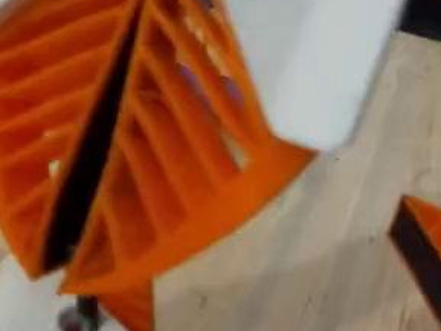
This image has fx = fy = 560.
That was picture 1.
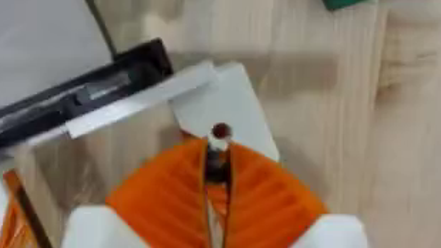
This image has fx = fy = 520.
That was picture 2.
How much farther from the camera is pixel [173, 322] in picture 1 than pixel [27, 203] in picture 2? 9.1 cm.
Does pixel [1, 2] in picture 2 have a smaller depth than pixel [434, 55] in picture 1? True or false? True.
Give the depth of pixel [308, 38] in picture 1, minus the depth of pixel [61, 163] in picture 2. -32.4 cm.
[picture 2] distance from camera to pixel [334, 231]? 14.5 cm.
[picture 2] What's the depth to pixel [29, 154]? 42.7 cm.
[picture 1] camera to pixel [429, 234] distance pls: 19.5 cm.
